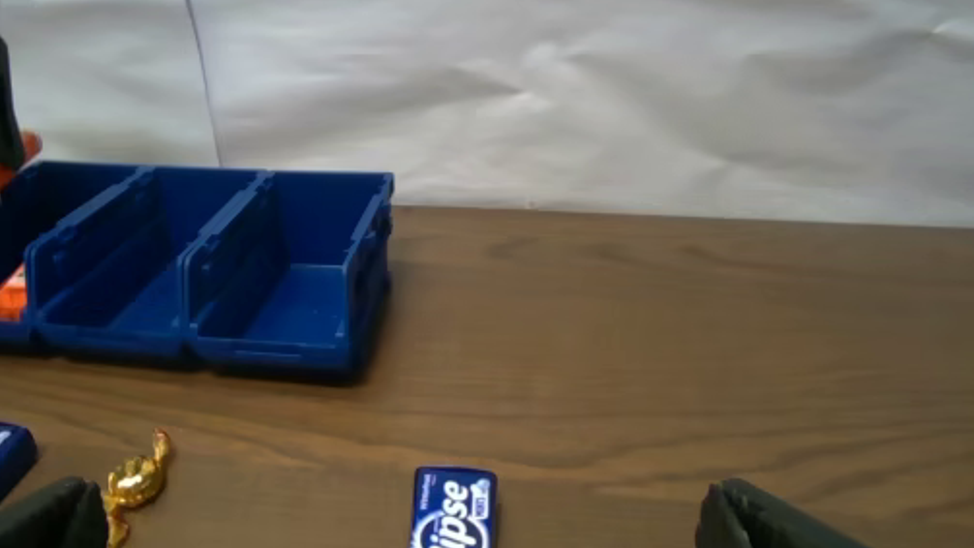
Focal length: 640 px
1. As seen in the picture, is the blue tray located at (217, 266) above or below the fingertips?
above
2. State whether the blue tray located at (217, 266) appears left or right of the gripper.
left
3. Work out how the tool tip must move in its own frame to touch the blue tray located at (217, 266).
12.6 cm to the left / 10.4 cm down / 27.9 cm forward
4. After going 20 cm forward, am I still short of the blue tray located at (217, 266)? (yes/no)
yes
